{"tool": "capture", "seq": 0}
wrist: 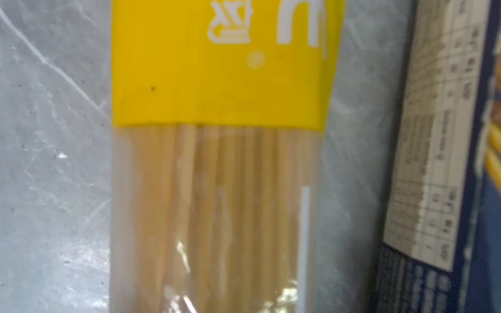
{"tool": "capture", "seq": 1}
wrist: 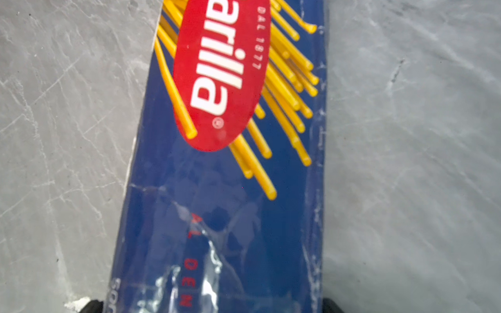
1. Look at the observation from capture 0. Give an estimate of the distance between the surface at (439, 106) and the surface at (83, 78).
Approx. 0.115 m.
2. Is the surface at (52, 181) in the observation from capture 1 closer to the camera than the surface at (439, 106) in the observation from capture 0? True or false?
False.
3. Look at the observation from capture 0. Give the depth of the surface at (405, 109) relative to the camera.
Approx. 0.096 m.
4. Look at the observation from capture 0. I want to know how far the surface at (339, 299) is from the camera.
Approx. 0.104 m.
